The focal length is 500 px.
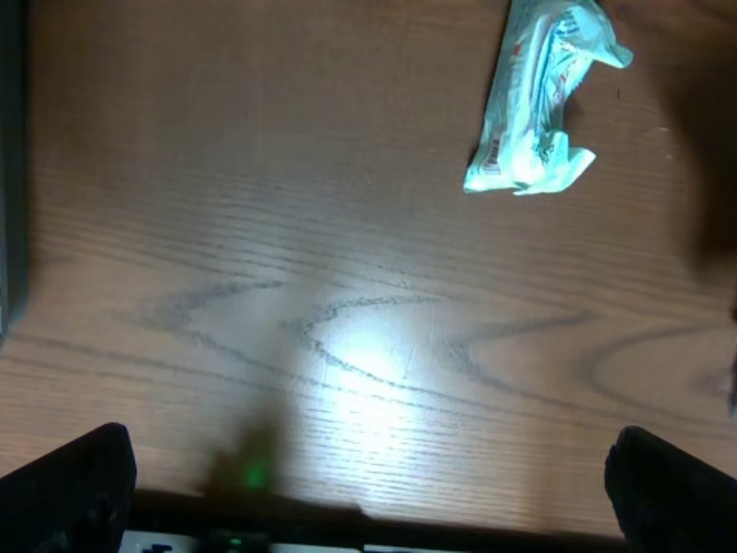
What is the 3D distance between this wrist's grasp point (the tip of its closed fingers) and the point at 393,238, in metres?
0.243

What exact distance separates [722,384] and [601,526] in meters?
0.153

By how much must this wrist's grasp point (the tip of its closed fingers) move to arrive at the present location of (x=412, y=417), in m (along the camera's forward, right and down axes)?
(0.282, 0.034, 0.072)

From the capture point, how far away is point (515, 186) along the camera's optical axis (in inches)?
11.24

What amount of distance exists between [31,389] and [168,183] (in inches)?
7.67

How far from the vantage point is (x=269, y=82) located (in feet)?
0.975

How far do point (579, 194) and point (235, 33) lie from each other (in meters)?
0.233

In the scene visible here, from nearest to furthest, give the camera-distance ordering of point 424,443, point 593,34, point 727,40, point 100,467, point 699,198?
1. point 100,467
2. point 593,34
3. point 727,40
4. point 699,198
5. point 424,443

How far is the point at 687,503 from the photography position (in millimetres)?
73

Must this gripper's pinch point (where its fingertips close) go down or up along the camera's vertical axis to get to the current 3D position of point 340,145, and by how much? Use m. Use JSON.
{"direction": "up", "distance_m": 0.115}

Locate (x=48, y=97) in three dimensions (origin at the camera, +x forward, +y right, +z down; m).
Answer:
(0.299, -0.194, -0.108)

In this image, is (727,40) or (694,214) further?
(694,214)

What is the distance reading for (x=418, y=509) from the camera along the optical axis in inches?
16.01

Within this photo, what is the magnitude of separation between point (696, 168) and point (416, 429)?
0.859ft

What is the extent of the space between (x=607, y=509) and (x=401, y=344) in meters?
0.232

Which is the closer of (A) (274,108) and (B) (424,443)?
(A) (274,108)

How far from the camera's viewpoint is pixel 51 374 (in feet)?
1.188

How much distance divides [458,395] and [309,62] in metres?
0.250

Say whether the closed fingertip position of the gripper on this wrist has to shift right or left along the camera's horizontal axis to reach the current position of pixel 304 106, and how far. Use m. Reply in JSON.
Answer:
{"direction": "left", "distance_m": 0.038}

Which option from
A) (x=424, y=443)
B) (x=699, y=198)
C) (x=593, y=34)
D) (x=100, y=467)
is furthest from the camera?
(x=424, y=443)

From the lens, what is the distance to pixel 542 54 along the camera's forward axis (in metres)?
0.251

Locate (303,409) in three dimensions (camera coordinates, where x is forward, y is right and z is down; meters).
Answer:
(0.373, -0.049, 0.100)

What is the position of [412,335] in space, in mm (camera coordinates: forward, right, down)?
(354, 31, 42)

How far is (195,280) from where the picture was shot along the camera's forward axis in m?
0.339

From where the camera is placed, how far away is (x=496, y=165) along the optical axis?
280 millimetres

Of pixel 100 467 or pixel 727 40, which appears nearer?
pixel 100 467

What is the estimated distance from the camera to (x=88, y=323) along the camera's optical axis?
0.349m
